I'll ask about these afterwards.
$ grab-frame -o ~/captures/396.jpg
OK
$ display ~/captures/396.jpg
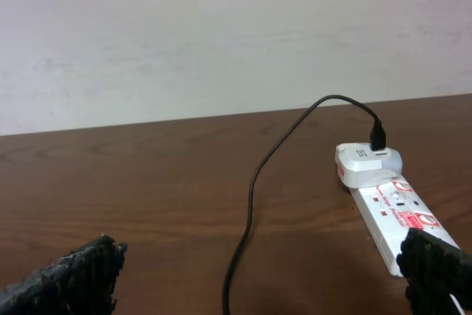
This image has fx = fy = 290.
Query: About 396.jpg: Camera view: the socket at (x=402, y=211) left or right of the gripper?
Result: For the socket at (x=402, y=211), it's right.
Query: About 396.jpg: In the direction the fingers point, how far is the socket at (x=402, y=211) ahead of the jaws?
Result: 6.9 in or so.
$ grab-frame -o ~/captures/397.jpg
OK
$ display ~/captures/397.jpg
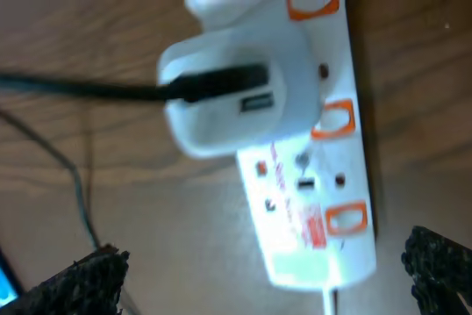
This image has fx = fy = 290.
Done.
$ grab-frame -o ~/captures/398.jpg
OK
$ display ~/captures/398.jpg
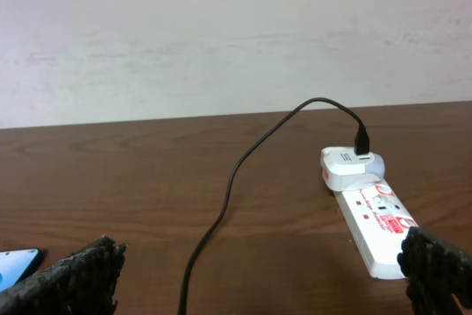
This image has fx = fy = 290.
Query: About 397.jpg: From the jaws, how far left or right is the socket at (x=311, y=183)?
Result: 1.2 in right, roughly.
